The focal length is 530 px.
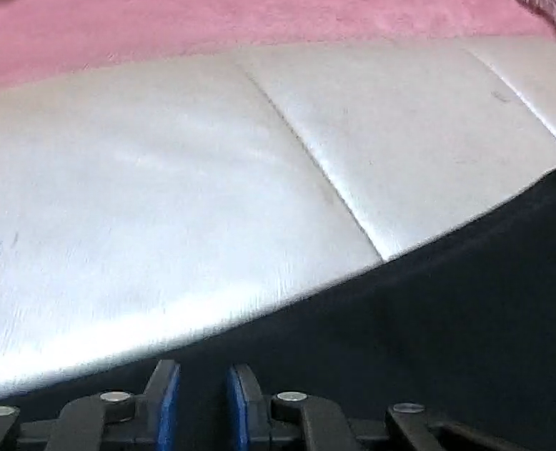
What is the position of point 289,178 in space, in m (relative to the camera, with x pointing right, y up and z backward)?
(0.006, 0.021, -0.243)

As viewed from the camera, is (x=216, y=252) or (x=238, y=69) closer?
(x=216, y=252)

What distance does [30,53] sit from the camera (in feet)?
0.823

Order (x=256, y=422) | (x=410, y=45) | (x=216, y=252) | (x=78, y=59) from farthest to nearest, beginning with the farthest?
(x=410, y=45), (x=78, y=59), (x=216, y=252), (x=256, y=422)

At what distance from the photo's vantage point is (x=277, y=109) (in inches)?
10.71

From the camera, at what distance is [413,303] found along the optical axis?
18.4cm

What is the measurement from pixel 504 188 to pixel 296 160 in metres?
0.125

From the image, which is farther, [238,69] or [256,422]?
[238,69]

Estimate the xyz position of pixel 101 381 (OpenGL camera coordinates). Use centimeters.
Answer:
(-5.4, -4.9, -15.5)

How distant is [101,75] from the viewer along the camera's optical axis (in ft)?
0.838

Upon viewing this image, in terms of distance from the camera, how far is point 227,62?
28.5cm

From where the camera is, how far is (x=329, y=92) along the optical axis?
0.290 m

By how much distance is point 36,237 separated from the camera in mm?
192

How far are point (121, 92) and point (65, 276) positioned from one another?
10.7 centimetres

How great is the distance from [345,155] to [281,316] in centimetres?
10.9

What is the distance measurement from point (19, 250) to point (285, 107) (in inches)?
5.95

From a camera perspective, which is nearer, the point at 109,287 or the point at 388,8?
the point at 109,287

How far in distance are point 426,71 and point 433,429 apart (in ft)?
0.951

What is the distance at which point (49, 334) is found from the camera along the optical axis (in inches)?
6.77

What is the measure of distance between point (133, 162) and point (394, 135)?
0.458 feet

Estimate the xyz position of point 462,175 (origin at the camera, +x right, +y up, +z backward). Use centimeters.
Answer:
(10.1, 2.7, -27.9)

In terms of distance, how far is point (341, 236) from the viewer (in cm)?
23.2

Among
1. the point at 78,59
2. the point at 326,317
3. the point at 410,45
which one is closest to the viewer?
the point at 326,317
